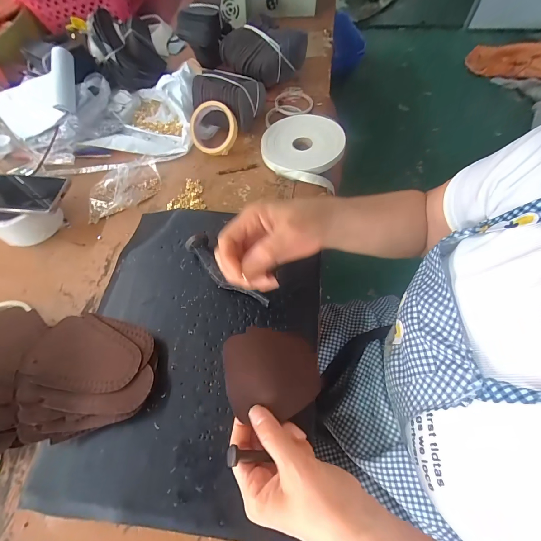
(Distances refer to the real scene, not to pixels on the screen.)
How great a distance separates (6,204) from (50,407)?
18.23 inches

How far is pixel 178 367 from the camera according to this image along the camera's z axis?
0.362 meters

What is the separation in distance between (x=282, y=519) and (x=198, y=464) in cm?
13.7

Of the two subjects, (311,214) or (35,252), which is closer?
(311,214)

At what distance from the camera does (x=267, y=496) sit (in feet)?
0.725

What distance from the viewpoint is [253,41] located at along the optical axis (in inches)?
25.44

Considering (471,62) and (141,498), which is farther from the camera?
(471,62)

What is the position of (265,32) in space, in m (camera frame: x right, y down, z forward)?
(-0.011, -0.529, 0.628)

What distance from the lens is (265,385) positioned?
272mm

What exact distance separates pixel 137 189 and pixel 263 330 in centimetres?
40.7

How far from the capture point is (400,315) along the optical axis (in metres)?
0.308

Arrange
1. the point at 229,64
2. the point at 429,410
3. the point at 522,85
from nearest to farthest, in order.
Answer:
the point at 429,410 → the point at 229,64 → the point at 522,85

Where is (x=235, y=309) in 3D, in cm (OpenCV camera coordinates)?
(-4.9, 5.4, 39.7)

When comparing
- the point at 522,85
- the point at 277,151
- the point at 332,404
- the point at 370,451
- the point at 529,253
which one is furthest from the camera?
the point at 522,85

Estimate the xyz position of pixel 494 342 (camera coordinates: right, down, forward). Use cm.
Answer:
(17.3, 5.6, 21.8)

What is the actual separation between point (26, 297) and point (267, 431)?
42.8 centimetres

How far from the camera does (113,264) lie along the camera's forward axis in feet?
1.490

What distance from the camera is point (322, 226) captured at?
0.296m

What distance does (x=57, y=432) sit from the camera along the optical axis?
305mm

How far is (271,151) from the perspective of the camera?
0.542 m

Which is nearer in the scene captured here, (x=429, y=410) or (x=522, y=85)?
(x=429, y=410)

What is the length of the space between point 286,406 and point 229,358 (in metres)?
0.071

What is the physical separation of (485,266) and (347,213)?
0.140 metres
